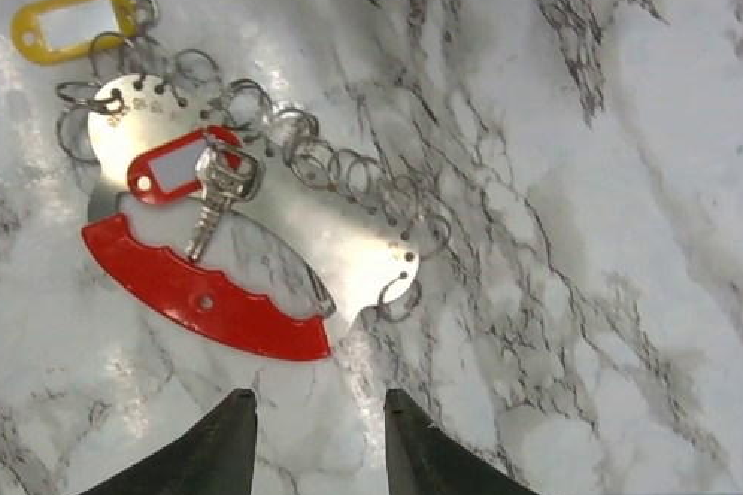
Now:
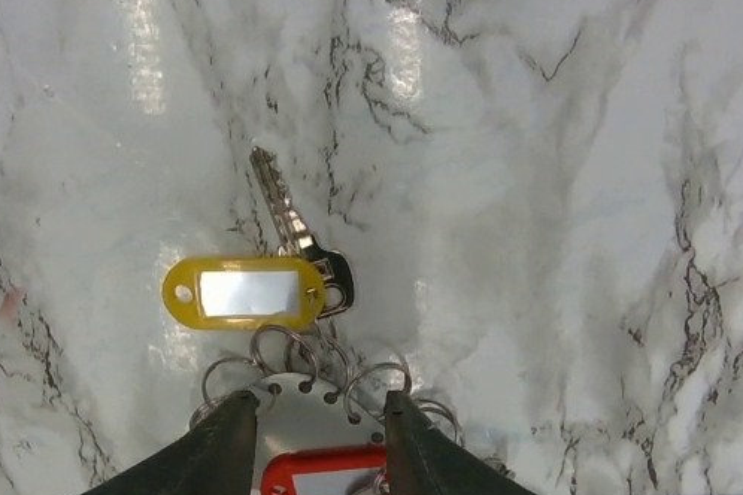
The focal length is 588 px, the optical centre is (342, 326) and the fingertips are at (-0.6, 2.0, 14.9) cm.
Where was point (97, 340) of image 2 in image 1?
out of view
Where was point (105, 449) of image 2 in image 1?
out of view
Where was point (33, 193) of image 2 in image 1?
out of view
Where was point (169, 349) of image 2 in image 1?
[29, 87]
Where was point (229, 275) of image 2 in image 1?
[58, 12]
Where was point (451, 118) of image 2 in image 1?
out of view
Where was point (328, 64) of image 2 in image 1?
out of view
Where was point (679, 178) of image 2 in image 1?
out of view
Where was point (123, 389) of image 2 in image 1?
[1, 133]
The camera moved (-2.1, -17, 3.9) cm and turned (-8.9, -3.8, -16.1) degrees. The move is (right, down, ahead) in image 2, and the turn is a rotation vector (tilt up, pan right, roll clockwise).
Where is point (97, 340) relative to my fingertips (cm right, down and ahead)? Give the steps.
Match in image 1: out of view, so can't triangulate
Depth by eye: about 18.4 cm
Right of the camera = (x - centre x) * depth / focal length = (97 - 342) * 18.4 / 588 = -7.7 cm
Down from the camera = (y - centre y) * depth / focal length = (340 - 326) * 18.4 / 588 = 0.4 cm
Offset = (right, down, depth) - fingertips = (-7.7, 0.4, 18.4) - (-0.6, 2.0, 14.9) = (-7.1, -1.6, 3.5) cm
Between the fingers? no
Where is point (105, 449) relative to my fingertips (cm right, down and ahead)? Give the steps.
Match in image 1: out of view, so can't triangulate
Depth by eye: about 19.7 cm
Right of the camera = (x - centre x) * depth / focal length = (105 - 342) * 19.7 / 588 = -7.9 cm
Down from the camera = (y - centre y) * depth / focal length = (449 - 326) * 19.7 / 588 = 4.1 cm
Offset = (right, down, depth) - fingertips = (-7.9, 4.1, 19.7) - (-0.6, 2.0, 14.9) = (-7.3, 2.1, 4.8) cm
Between the fingers? no
